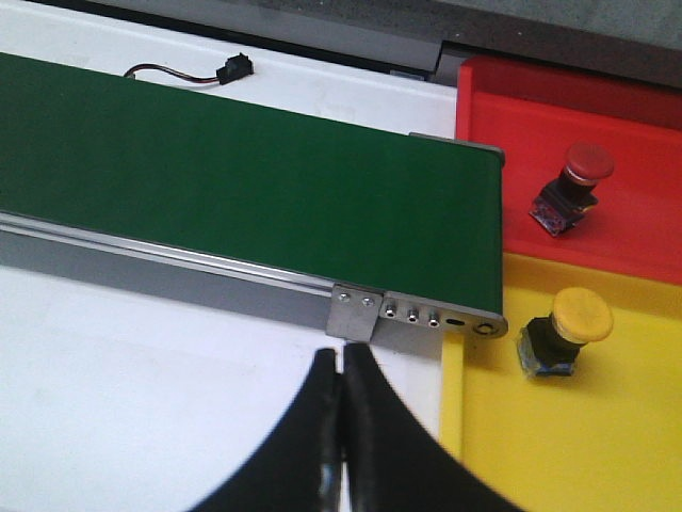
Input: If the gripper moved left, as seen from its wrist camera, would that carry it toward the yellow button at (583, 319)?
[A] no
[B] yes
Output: [A]
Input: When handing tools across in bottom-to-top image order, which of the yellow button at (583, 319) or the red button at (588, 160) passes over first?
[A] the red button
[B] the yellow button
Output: [B]
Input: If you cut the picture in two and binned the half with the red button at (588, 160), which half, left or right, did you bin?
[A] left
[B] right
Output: [B]
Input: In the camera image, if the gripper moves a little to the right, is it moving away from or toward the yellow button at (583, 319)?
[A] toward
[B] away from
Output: [A]
